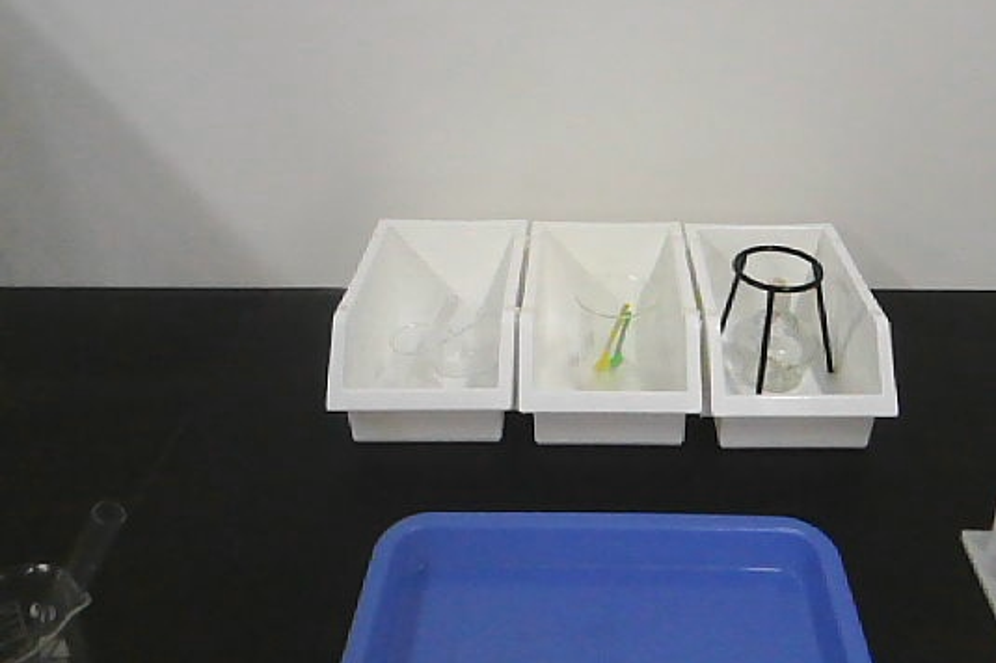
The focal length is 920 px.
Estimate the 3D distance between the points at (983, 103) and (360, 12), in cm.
66.9
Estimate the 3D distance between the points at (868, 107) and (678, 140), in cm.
20.6
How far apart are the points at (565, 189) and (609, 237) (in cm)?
9.5
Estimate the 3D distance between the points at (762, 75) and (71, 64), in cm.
72.6
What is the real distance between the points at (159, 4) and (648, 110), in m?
0.52
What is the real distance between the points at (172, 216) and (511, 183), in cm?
39.2
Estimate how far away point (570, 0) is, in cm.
93.8
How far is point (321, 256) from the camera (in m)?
1.05
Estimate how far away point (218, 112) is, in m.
0.99
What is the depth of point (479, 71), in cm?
96.6
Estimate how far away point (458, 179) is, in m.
1.02
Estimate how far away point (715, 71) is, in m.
0.97
